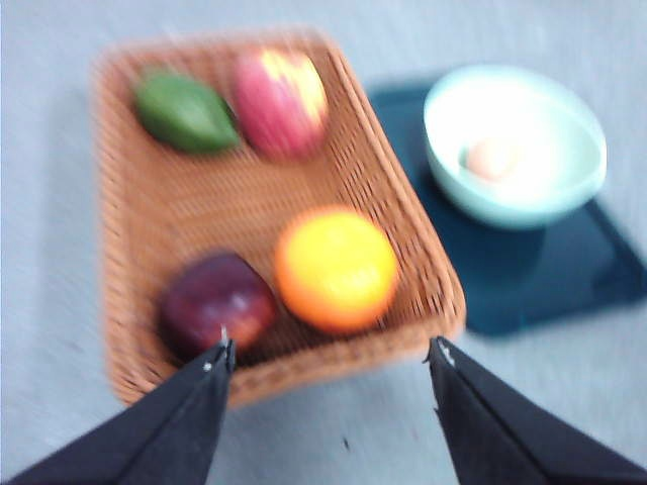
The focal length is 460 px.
- Report the depth value at the surface at (625, 440). Measure in metres.
- 0.293 m
- please estimate depth for the surface at (630, 144)
Measure in metres.
- 0.460 m
- Estimate depth: the surface at (441, 194). Measure in metres.
- 0.399 m
- Depth to the surface at (220, 351), please. Measure in metres.
- 0.117 m
- distance the surface at (59, 121) and the surface at (257, 254)
Measure in metres.
- 0.237 m
- What's the distance to the surface at (257, 254) from the camera position? Measure in metres.
- 0.338 m
- Tell me the distance from the camera to the surface at (62, 392). Measure in metres.
- 0.282 m
